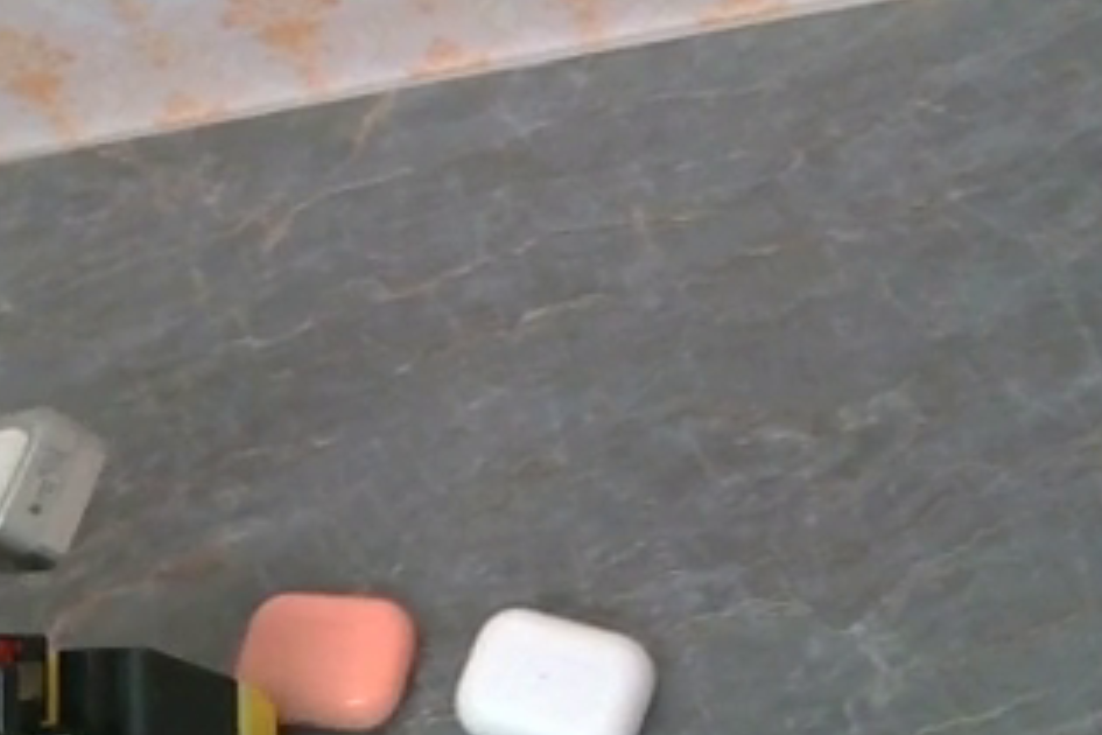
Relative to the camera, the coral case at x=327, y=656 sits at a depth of 18 inches.
